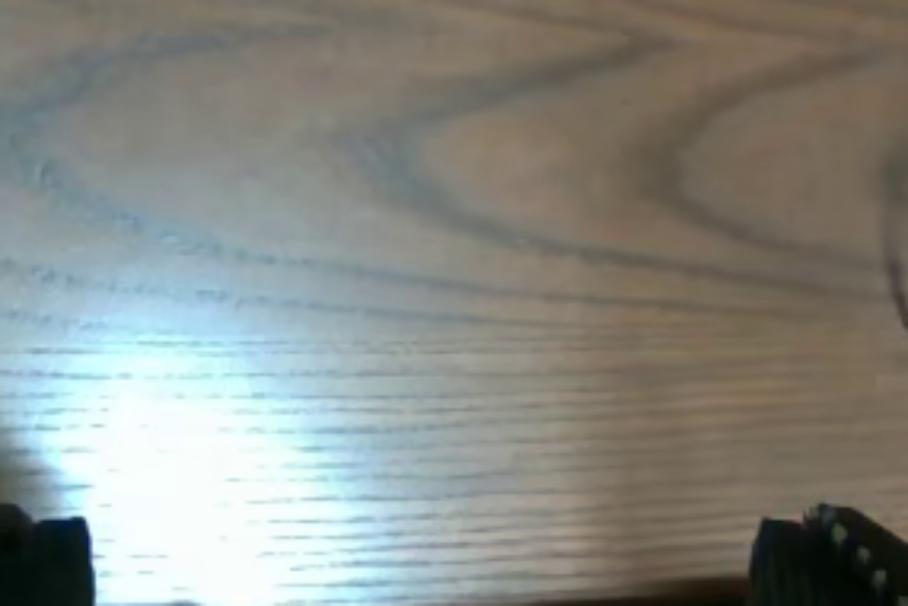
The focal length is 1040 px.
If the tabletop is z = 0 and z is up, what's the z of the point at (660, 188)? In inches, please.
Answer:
~0.0in
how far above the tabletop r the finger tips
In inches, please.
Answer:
~9.0in
